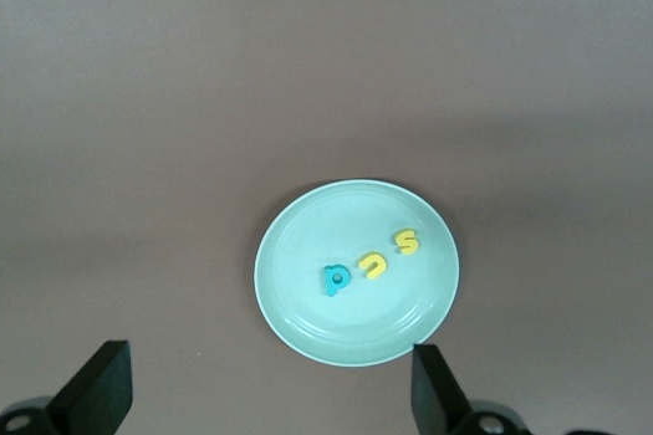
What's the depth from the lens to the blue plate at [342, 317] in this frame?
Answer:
19.6 inches
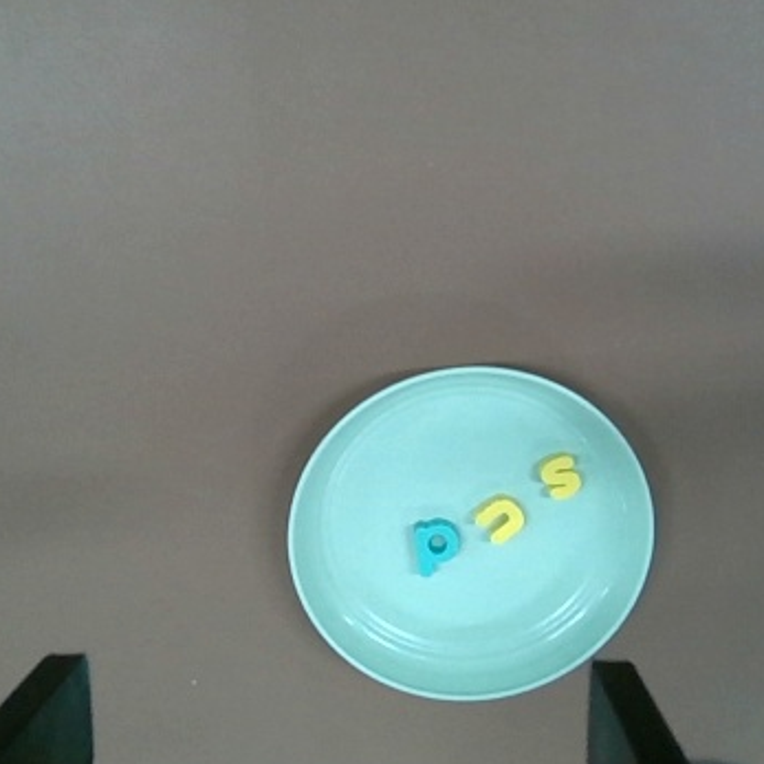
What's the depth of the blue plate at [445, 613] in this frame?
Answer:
19.5 inches
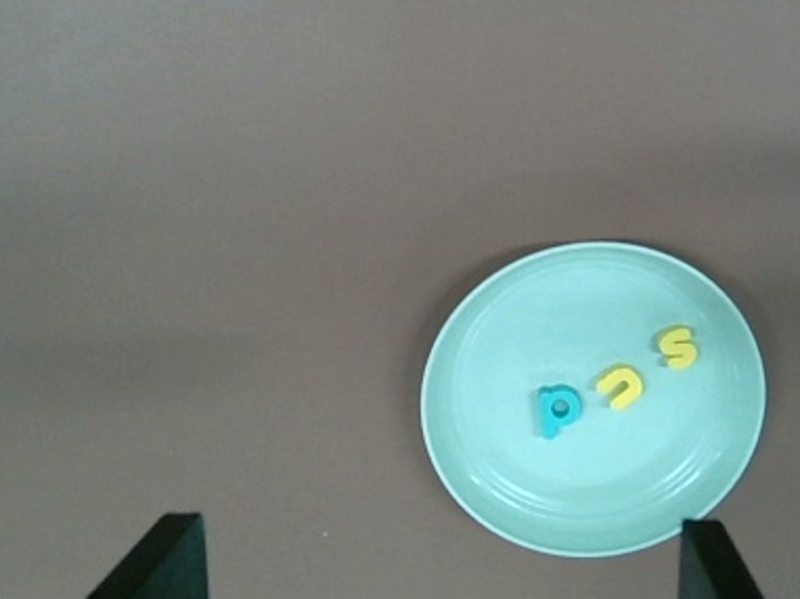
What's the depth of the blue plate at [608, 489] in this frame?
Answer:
19.7 inches
